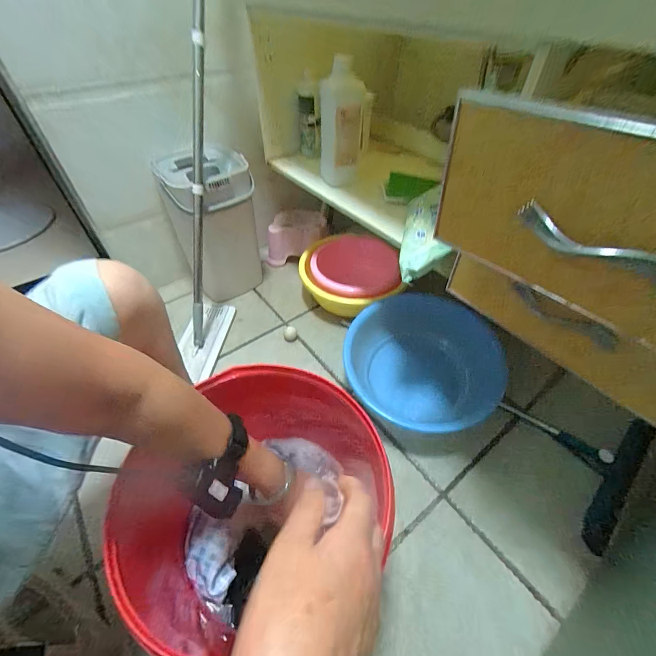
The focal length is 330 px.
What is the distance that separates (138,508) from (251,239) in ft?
2.567

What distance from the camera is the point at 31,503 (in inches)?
14.21

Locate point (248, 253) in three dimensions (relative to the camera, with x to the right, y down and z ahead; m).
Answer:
(-0.261, -0.246, 1.082)

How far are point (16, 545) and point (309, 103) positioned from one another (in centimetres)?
95.7

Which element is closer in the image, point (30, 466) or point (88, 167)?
point (30, 466)

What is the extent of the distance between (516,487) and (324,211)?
93.4cm

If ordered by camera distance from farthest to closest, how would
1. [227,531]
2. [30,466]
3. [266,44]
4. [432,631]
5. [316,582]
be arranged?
1. [266,44]
2. [432,631]
3. [227,531]
4. [30,466]
5. [316,582]

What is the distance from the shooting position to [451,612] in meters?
0.569

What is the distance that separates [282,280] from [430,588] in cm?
93.4

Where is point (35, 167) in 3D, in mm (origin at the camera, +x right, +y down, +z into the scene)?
(-817, -449, 915)

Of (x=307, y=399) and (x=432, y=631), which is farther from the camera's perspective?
(x=432, y=631)

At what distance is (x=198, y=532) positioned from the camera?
48.3 centimetres

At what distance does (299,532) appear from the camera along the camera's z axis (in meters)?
0.196

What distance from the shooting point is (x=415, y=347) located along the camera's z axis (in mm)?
851

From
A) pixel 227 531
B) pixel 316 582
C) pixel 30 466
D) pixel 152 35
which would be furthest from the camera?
pixel 152 35

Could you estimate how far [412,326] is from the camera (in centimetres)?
85.4

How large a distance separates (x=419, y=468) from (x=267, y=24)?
0.993m

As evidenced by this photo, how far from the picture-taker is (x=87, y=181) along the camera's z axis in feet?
2.940

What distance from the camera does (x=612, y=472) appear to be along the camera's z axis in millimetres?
703

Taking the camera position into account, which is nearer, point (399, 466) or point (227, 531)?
point (227, 531)

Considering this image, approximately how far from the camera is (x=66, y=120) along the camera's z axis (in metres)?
0.804

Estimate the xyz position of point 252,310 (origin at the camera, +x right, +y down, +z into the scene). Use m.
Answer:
(-0.242, -0.056, 1.050)

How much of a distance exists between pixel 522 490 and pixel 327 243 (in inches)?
34.25
